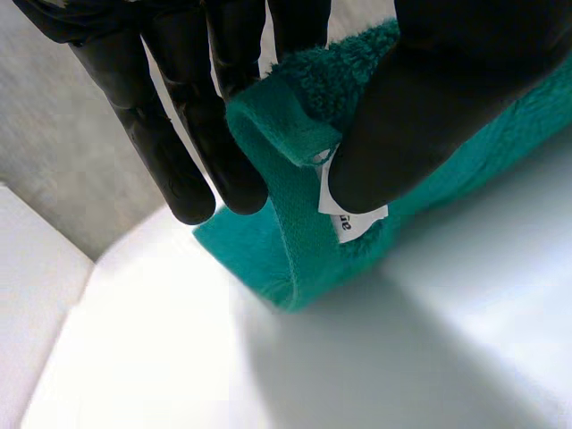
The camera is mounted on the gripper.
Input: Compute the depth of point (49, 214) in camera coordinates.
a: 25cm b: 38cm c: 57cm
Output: c
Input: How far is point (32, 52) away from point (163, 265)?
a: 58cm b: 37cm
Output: b
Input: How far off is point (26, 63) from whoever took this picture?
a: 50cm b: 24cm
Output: a
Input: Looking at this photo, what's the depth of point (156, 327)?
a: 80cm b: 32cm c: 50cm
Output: b
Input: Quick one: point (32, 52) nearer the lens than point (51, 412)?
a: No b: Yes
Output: a
